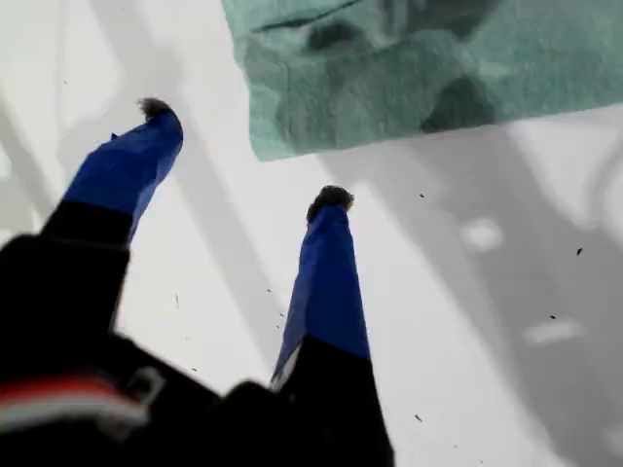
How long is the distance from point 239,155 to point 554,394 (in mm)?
166

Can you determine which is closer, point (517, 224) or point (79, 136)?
point (517, 224)

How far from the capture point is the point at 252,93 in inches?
7.85

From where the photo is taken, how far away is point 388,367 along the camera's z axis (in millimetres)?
231

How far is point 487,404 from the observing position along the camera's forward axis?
0.695 feet

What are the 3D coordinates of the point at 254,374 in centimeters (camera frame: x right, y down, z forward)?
(-3.3, 8.6, 29.0)

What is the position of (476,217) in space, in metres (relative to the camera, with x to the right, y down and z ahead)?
(0.062, -0.006, 0.176)

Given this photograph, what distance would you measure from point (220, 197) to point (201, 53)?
2.66 inches

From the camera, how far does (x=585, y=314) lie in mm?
172

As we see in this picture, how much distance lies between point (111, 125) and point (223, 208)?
7.7 cm

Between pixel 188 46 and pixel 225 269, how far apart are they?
0.375 ft

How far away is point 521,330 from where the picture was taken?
0.19 metres

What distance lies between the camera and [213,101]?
0.21 metres

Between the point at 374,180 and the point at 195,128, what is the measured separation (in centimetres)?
9.1

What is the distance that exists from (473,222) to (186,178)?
142mm

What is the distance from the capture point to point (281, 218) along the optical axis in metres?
0.22

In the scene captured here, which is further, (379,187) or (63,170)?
(63,170)

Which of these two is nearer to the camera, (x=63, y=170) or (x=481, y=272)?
(x=481, y=272)

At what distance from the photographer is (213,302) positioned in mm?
278

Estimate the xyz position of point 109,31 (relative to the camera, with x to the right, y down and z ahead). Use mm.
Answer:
(-94, -95, 227)

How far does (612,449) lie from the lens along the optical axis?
191mm
